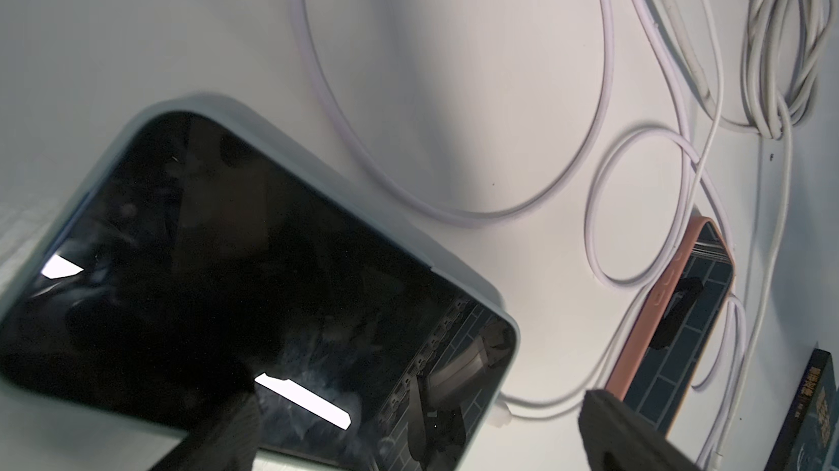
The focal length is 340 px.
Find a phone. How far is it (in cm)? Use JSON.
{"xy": [209, 281], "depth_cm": 9.2}
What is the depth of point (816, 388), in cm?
39.9
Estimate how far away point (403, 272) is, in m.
0.119
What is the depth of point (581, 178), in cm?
16.9
